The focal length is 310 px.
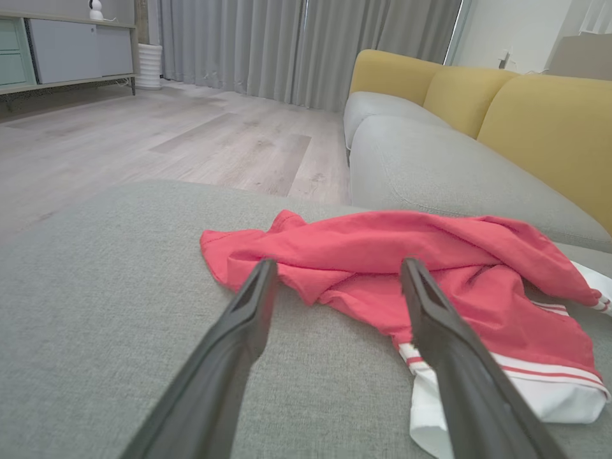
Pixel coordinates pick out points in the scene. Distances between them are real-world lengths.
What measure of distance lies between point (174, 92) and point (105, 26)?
0.895 meters

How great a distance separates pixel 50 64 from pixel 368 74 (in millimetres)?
2128

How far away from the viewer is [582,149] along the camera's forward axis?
82.1cm

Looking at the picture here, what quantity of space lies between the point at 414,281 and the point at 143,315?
21.1 cm

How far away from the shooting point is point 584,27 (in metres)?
1.411

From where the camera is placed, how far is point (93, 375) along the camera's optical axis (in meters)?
0.191

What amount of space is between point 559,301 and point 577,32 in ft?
6.331

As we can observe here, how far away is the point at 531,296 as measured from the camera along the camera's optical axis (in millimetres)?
275

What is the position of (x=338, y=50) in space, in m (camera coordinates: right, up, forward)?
(0.349, 1.869, 3.282)

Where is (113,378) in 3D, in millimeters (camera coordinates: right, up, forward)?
(-115, -89, 191)

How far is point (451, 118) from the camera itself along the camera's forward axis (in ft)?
6.086

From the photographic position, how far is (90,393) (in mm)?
182

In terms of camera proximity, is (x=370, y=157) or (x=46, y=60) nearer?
(x=370, y=157)

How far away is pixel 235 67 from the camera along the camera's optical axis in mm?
3475

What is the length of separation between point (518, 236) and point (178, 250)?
0.328 m

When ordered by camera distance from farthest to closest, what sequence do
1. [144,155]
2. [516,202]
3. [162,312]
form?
[144,155] > [516,202] > [162,312]

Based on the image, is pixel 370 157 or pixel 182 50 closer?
pixel 370 157

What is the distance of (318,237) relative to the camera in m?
0.275

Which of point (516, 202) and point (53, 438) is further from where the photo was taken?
point (516, 202)

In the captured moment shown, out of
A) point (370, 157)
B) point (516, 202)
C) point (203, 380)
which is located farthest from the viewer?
point (370, 157)

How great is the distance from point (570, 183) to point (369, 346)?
3.227ft

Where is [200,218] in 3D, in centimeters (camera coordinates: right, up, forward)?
(-11.7, 1.1, 36.5)

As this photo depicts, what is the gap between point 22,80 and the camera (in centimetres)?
168.3
